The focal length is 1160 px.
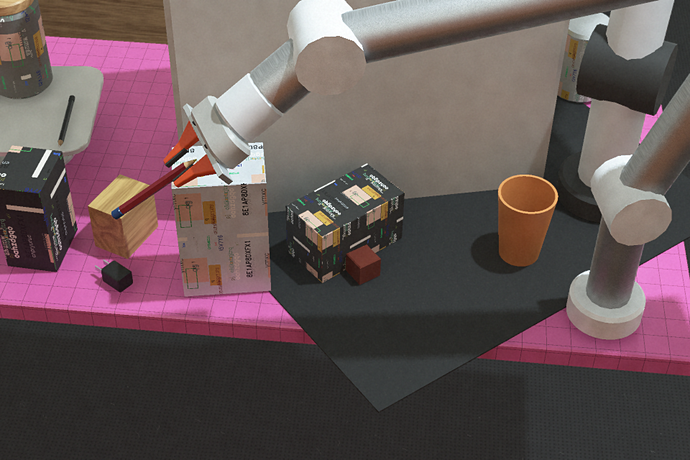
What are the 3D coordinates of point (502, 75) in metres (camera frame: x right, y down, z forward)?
(0.184, -0.180, 1.356)

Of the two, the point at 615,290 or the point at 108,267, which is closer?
the point at 615,290

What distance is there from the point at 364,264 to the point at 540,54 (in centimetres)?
31.7

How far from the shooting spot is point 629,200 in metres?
1.162

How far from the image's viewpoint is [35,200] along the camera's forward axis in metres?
1.289

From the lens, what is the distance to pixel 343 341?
1.288 metres

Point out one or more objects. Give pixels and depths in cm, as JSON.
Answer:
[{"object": "block", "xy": [128, 226], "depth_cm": 135.9}, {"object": "cup", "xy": [524, 226], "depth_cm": 132.3}]

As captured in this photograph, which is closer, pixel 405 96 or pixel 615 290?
pixel 615 290

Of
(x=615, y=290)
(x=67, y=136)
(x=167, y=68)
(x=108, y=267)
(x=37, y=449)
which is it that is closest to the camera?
(x=615, y=290)

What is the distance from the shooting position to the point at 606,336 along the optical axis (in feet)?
4.218

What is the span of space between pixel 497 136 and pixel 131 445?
118.4 centimetres

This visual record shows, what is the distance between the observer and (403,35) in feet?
3.386

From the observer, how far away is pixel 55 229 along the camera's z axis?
1.343 m

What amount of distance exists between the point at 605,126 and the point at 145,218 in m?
0.557

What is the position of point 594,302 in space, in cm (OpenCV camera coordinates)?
(27.6, 8.1, 128.7)

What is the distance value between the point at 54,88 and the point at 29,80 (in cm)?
4.6

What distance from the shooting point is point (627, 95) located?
1311 mm

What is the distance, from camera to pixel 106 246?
1.387 metres
